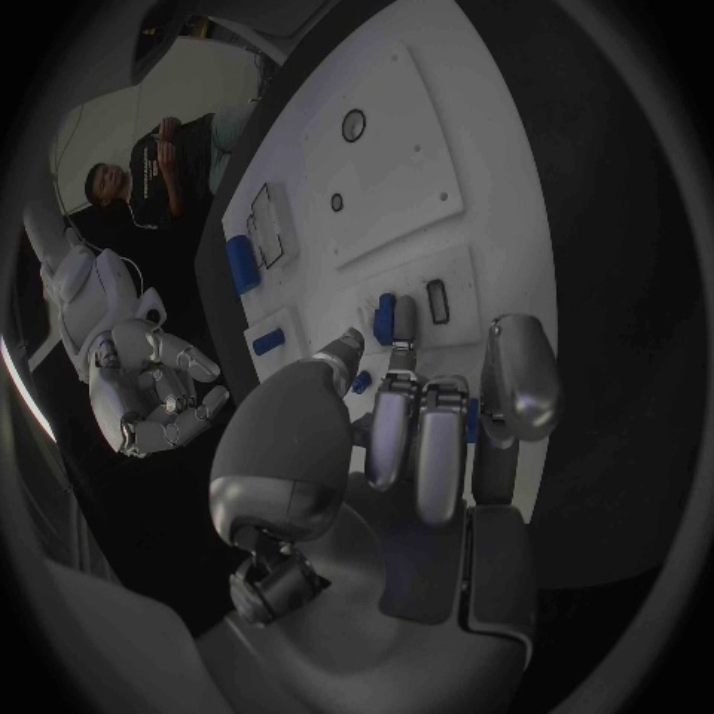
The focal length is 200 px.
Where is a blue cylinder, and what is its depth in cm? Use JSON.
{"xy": [241, 259], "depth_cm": 21.9}
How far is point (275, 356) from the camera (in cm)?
25.5
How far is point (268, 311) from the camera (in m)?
0.257
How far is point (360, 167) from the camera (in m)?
0.121
